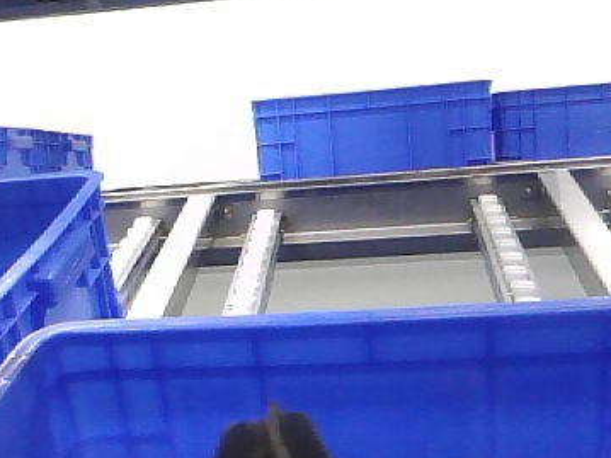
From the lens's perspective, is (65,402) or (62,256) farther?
(62,256)

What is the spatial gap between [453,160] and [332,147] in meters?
0.226

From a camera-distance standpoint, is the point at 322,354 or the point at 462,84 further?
the point at 462,84

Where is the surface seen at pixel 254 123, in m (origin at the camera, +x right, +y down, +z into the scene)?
(-0.098, -0.201, 1.601)

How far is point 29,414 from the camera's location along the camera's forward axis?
49.1 cm

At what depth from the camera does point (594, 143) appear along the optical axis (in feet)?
6.284

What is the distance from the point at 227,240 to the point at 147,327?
67.6cm

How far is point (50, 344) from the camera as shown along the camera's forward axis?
516 millimetres

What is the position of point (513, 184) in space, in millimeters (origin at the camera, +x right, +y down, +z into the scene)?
(286, -61, 1185)

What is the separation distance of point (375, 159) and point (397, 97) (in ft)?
0.392

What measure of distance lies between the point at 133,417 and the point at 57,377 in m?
0.056

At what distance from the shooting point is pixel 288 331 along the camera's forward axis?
50.6cm

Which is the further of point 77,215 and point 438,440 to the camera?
point 77,215

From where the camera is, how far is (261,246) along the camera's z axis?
1072 mm

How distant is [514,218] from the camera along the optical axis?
1.177 metres

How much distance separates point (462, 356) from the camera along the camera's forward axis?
0.506 meters

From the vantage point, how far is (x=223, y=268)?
1.165m

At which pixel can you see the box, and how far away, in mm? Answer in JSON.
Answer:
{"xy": [140, 373], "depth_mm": 525}
